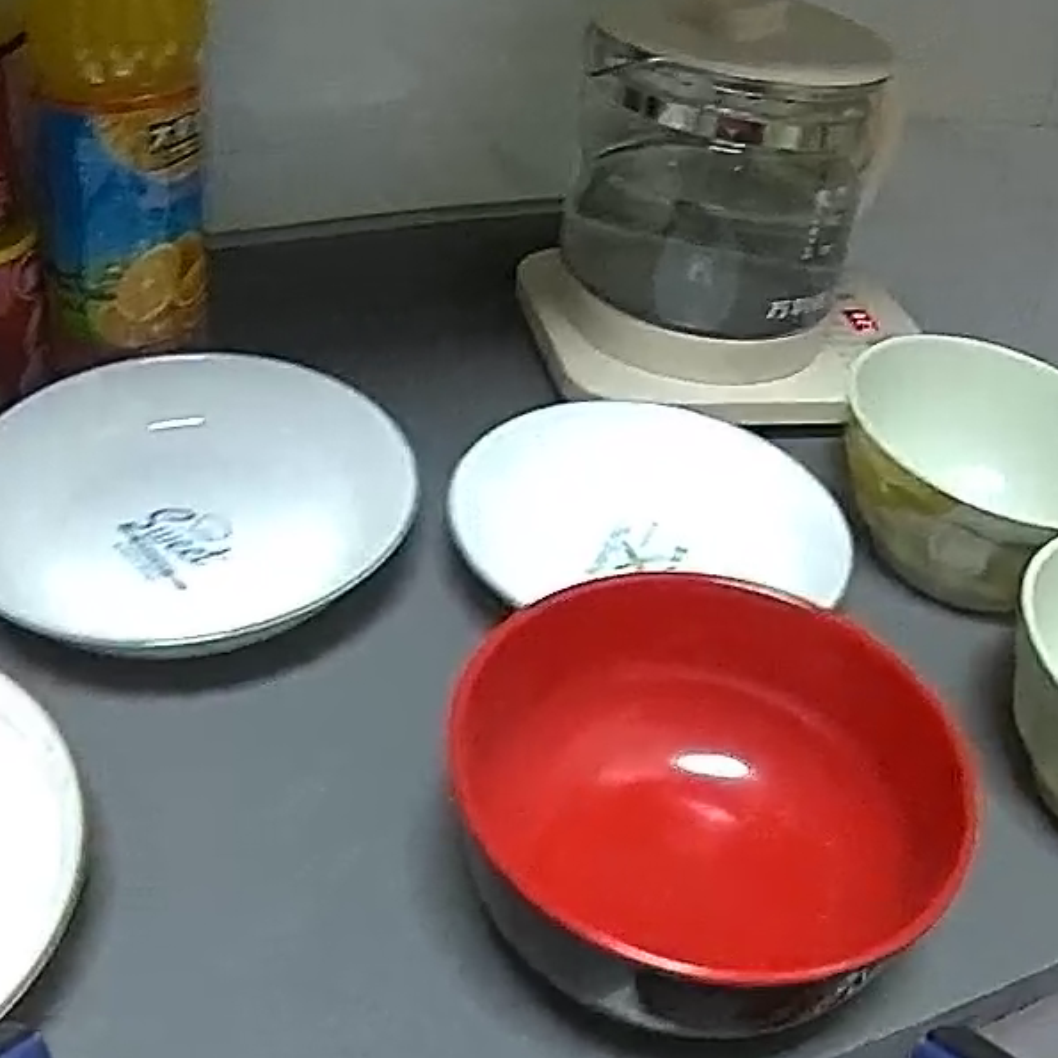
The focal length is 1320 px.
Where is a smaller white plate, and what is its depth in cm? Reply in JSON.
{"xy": [649, 507], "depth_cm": 58.9}
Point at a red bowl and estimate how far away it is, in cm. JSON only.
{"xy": [712, 792], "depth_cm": 45.7}
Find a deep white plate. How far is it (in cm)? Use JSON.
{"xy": [178, 498], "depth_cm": 56.9}
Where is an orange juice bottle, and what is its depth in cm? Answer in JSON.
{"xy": [116, 107], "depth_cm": 50.7}
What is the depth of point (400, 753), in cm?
48.8
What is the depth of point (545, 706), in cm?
44.3
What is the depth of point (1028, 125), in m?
0.808
